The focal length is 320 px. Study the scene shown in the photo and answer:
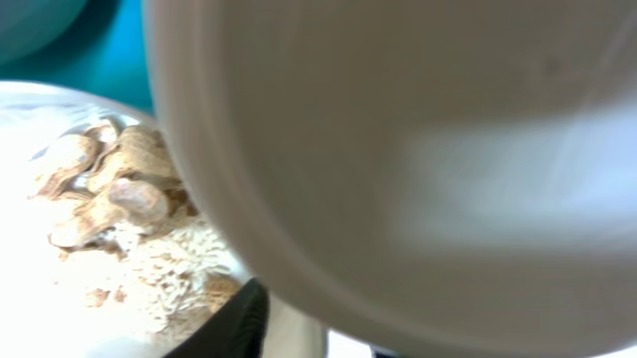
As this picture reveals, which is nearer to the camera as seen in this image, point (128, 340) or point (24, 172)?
point (24, 172)

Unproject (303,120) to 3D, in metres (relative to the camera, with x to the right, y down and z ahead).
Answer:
(-0.005, -0.019, 0.104)

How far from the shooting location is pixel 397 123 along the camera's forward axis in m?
0.105

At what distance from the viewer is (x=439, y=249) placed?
110 millimetres

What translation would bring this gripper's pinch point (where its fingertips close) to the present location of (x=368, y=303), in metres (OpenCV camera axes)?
(0.018, 0.010, 0.018)

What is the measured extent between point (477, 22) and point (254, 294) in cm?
9.9

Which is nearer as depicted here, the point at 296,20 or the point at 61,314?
the point at 296,20

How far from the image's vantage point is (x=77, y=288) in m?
0.116

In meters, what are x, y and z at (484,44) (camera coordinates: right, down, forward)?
(0.050, -0.041, 0.097)

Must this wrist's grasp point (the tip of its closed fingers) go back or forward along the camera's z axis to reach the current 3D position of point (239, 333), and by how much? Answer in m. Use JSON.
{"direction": "back", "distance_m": 0.031}

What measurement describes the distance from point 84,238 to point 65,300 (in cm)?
3.1

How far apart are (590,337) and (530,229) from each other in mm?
52

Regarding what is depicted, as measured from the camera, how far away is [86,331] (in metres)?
0.122

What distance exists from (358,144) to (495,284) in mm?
70

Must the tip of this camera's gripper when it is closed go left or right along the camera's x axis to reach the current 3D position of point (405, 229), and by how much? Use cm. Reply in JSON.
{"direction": "right", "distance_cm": 3.0}

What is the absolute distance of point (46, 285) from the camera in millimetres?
113

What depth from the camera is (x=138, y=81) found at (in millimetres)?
104

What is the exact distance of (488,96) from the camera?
10.1 cm

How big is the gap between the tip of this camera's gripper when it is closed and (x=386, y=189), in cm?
4.1

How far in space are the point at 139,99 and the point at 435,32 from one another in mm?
95

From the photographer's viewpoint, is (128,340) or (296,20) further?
(128,340)

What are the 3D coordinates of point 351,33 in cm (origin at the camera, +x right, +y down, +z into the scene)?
(1.0, -4.4, 9.6)

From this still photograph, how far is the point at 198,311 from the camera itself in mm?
125

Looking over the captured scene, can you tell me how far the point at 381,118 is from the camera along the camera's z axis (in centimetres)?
10.4

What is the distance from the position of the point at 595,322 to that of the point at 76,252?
18.7 centimetres
